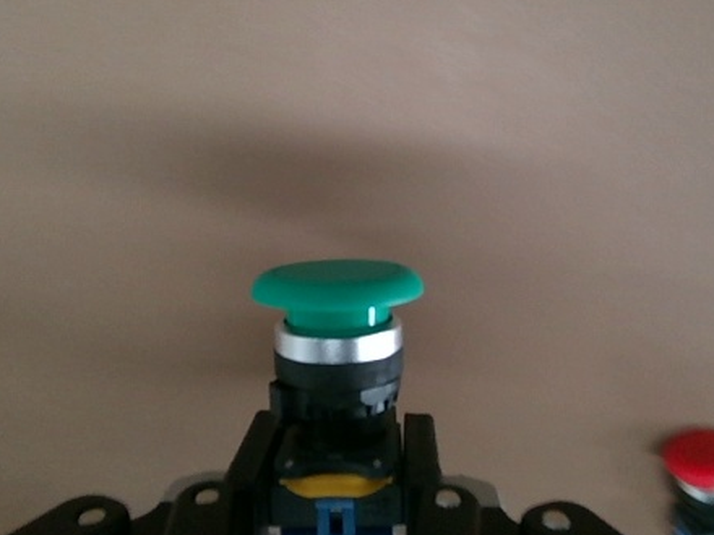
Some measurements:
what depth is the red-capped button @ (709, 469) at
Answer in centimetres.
29.1 centimetres
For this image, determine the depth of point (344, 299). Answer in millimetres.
137 millimetres
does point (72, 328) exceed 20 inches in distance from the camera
No
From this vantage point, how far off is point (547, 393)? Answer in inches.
12.3 inches
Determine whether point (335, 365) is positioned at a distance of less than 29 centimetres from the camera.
Yes
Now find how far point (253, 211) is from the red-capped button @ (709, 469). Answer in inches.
9.6 inches
